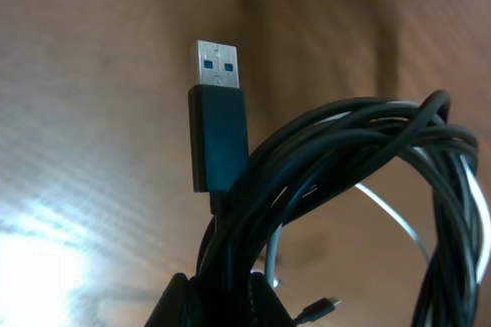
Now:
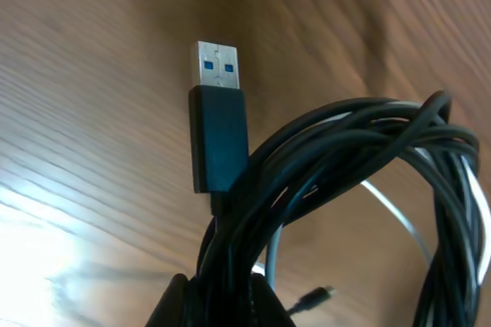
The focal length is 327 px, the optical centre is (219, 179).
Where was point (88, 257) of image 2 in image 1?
[119, 278]
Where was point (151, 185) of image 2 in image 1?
[183, 211]
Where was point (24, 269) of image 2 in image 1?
[58, 286]
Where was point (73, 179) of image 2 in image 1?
[111, 202]
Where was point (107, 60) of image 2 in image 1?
[151, 94]
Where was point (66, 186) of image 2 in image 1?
[105, 208]
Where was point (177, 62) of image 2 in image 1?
hidden
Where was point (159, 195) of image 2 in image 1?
[190, 220]
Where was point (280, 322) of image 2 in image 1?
on the gripper
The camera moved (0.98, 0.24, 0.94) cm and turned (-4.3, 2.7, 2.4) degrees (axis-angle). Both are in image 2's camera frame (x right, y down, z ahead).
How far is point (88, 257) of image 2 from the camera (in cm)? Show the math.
Match in image 1: (119, 278)
Lens distortion: small
Without the rotation = (119, 278) rotated by (4.3, -2.7, -2.4) degrees = (108, 257)
Parallax in x = 108 - 88 = 20 px
Pixels from centre = 108 - 219 = -111 px
Depth = (focal length × move right - pixels from centre × move ahead) / parallax = (327 × 0.98 - (-111) × 0.94) / 20 = (320.46 - (-104.34)) / 20 = 424.8 / 20 = 21.2 cm
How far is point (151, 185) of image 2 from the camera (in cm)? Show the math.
Match in image 1: (183, 211)
Lens distortion: small
Without the rotation = (183, 211) rotated by (4.3, -2.7, -2.4) degrees = (168, 188)
Parallax in x = 168 - 151 = 17 px
Pixels from centre = 168 - 219 = -51 px
Depth = (focal length × move right - pixels from centre × move ahead) / parallax = (327 × 0.98 - (-51) × 0.94) / 17 = (320.46 - (-47.94)) / 17 = 368.4 / 17 = 21.7 cm
